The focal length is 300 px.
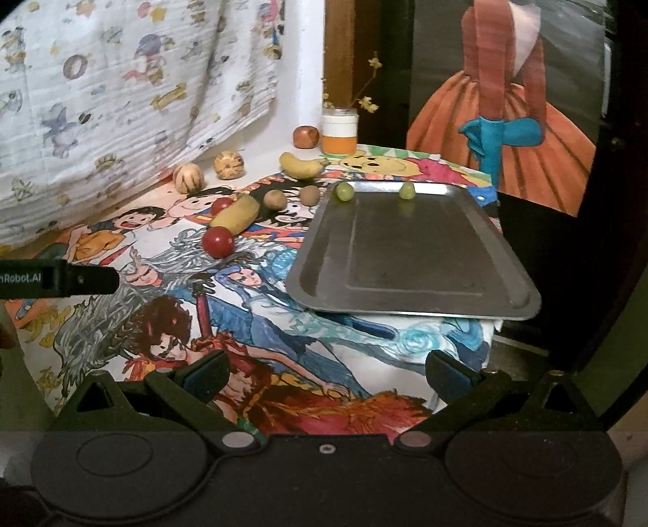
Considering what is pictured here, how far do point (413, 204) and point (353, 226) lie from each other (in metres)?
0.111

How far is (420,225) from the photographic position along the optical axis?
1.097 ft

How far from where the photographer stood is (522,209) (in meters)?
0.778

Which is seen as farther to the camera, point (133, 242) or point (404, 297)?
point (133, 242)

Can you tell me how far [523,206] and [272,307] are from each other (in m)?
0.883

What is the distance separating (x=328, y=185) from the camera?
1.530 feet

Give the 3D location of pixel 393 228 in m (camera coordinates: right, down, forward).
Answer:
(0.074, -0.057, 0.329)

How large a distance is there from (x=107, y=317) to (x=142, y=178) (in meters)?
0.285

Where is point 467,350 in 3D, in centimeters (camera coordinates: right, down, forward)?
(9.6, 4.9, 18.9)

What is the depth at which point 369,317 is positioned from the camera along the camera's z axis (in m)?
0.216

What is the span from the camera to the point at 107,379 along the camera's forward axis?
0.065m

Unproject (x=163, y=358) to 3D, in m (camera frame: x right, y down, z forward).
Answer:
(-0.101, 0.049, 0.163)

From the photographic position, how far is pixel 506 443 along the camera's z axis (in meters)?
0.045

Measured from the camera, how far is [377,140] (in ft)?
2.909

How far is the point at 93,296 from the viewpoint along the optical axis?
8.29 inches

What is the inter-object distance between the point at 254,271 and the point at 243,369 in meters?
0.102

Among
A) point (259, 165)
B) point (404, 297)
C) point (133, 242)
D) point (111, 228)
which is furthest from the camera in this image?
point (259, 165)

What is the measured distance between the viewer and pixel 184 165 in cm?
41.5

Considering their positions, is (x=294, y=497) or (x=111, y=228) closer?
(x=294, y=497)

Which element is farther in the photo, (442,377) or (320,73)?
(320,73)

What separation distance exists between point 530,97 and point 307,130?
2.097 ft

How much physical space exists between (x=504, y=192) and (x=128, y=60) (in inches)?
37.82

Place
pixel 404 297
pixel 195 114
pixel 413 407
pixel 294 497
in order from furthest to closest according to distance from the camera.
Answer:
pixel 195 114
pixel 404 297
pixel 413 407
pixel 294 497
